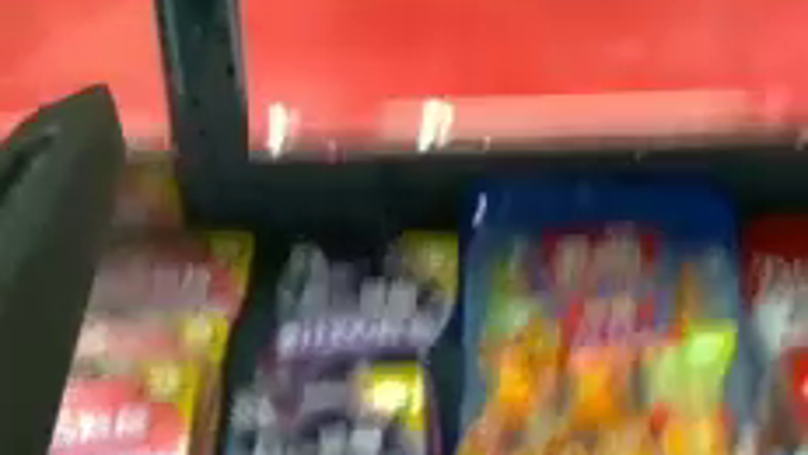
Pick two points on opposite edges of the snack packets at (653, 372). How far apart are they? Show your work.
Physical size ≈ 15.7 cm
Edges: (463, 372), (760, 372)
Size in pixels = 760 - 463 = 297 px
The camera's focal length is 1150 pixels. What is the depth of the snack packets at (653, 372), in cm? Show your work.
Distance from the camera = focal length × physical size / size in pixels = 1150 × 15.7 / 297 = 60.8 cm
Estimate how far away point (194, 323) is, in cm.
63.5
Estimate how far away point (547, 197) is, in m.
0.670
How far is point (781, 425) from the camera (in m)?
0.601
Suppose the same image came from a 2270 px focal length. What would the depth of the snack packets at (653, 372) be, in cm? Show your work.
Distance from the camera = focal length × physical size / size in pixels = 2270 × 15.7 / 297 = 120.0 cm
